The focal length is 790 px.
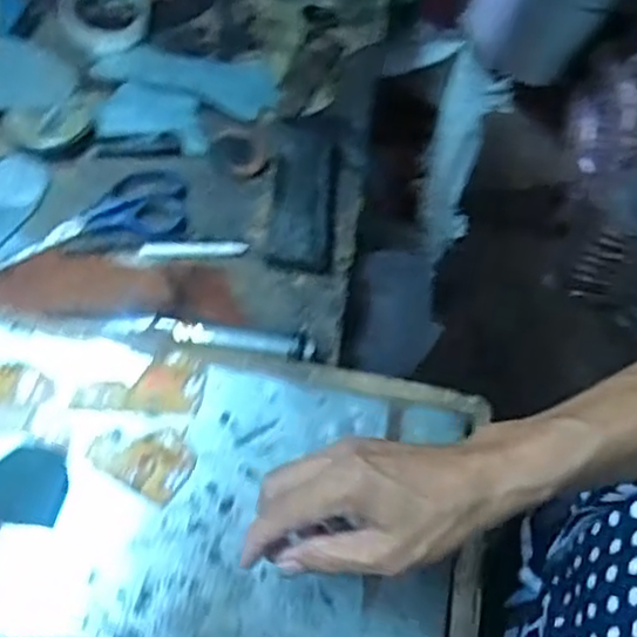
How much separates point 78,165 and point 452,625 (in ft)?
1.565

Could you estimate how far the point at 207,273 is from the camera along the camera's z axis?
65.3cm

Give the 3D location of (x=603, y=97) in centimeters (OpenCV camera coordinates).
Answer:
(67.6, -52.8, 197.8)

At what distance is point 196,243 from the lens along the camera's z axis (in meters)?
0.658

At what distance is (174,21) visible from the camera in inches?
34.50

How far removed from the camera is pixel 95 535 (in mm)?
504

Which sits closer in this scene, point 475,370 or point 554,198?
point 475,370

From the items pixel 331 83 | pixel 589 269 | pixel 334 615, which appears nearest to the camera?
pixel 334 615

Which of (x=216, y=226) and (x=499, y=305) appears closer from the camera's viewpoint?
(x=216, y=226)

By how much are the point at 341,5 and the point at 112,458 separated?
590 millimetres

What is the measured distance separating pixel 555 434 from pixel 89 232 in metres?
0.403

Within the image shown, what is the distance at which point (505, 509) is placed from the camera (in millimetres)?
423

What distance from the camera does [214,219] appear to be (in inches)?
26.48

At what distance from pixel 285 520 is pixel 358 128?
1.527 feet

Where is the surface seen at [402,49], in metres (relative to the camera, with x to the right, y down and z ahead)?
(0.107, -0.346, 1.040)

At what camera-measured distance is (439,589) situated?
0.506 m

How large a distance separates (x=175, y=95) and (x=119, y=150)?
0.092 m

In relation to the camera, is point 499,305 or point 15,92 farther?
point 499,305

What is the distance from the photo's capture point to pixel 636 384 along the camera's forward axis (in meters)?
0.440

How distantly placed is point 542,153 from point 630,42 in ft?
1.054

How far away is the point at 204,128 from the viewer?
0.736m

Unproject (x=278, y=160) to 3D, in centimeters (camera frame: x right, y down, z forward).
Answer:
(-3.7, -14.3, 71.6)

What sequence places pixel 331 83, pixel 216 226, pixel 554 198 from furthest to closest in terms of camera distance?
pixel 554 198, pixel 331 83, pixel 216 226
